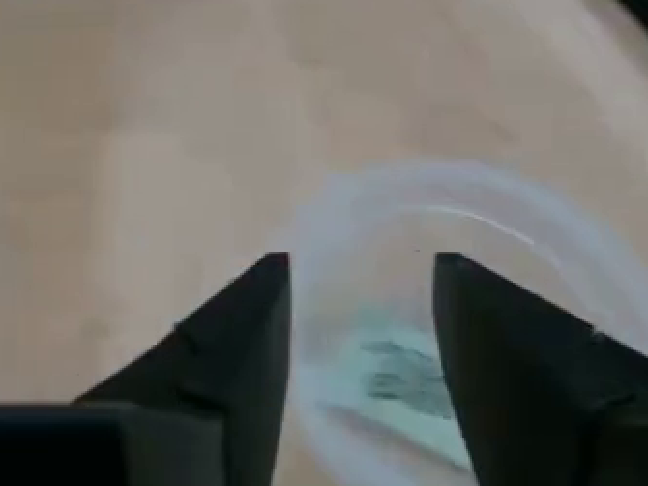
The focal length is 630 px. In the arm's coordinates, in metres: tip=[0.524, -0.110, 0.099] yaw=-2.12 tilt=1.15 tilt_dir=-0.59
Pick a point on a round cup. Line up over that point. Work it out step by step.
Round cup: at (542, 233)
Spot straight below the gripper: (308, 468)
Error right in the image ≈ 0.090 m
Error up in the image ≈ 0.087 m
Image right, in the arm's axes = (cos(yaw), sin(yaw)) = (cos(-2.12), sin(-2.12)) = (-0.522, -0.853)
Image up, in the arm's axes = (-sin(yaw), cos(yaw)) = (0.853, -0.522)
Move = error right × image right + error up × image up = 0.090 × (-0.522, -0.853) + 0.087 × (0.853, -0.522) = (0.027, -0.122) m
New position = tip + move = (0.524, -0.110) + (0.027, -0.122) = (0.551, -0.232) m
Length of the move = √(0.027² + (-0.122)²) = 0.125 m
Lined up before moving (within 0.02 m)? 0.125 ≥ 0.02, so no
